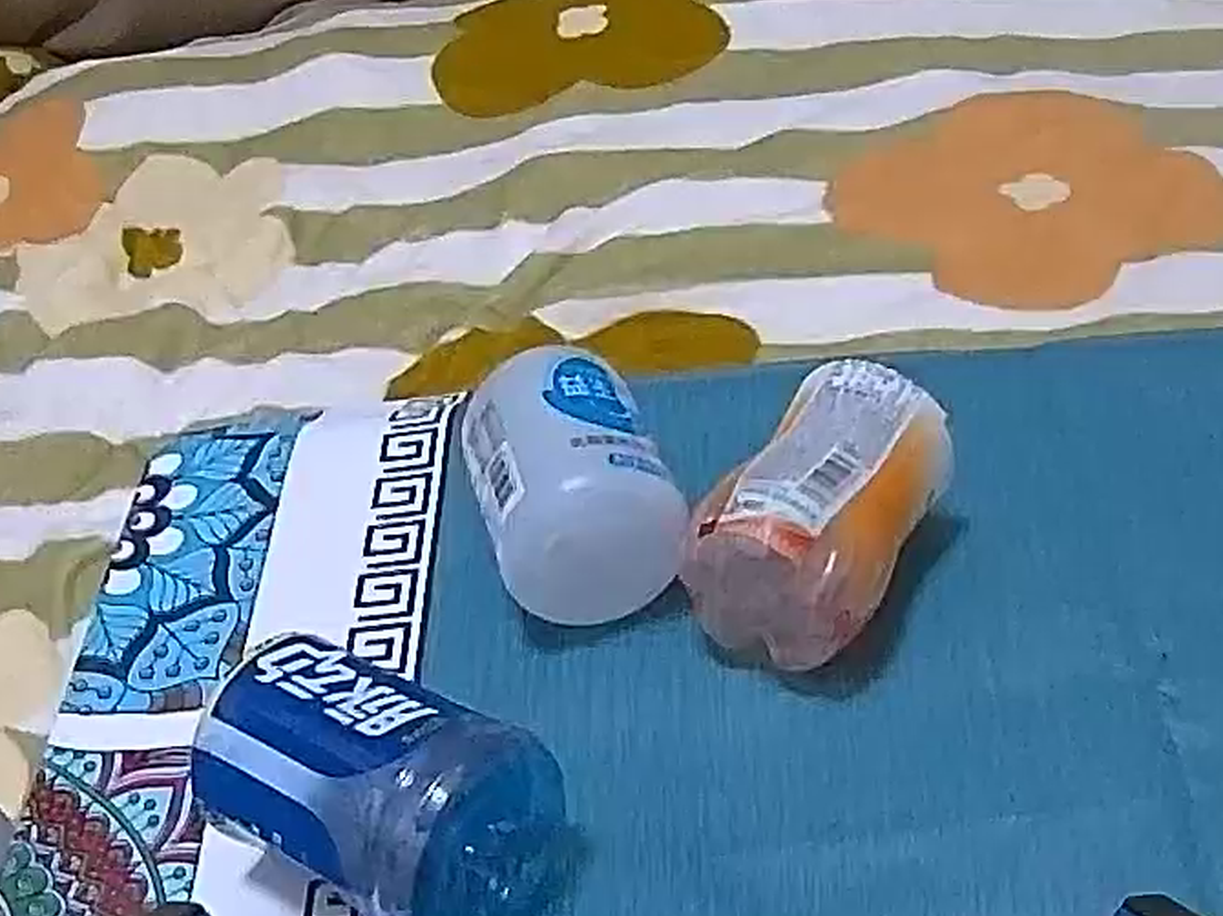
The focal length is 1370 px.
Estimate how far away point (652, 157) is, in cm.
100.7
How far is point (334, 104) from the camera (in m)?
1.14
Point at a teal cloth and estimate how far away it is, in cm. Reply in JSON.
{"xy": [875, 798], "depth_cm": 38.3}
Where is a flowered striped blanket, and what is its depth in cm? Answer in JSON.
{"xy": [692, 123], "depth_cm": 103.5}
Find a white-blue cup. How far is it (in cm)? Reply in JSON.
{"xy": [568, 488], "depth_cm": 40.4}
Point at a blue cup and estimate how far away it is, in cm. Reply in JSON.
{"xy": [376, 798], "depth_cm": 33.0}
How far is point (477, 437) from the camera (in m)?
0.44
